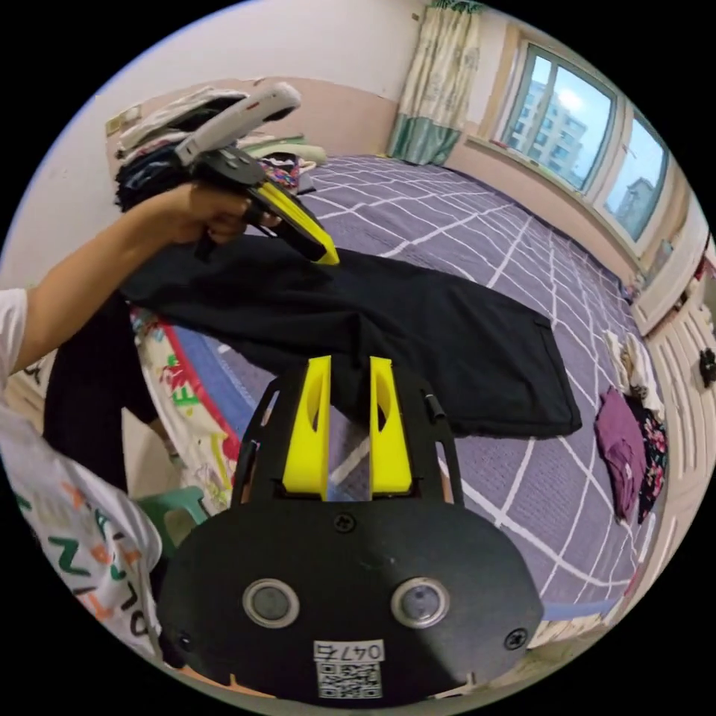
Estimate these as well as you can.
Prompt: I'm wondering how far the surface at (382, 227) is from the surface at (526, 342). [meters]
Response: Roughly 0.425 m.

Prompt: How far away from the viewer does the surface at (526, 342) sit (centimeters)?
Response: Depth: 32.5 cm.

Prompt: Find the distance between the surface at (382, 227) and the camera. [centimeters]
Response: Maybe 46.8 cm.

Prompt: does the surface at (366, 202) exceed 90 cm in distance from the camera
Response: No

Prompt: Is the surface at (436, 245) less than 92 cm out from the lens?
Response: Yes

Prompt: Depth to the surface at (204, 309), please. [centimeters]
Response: Around 25.2 cm.

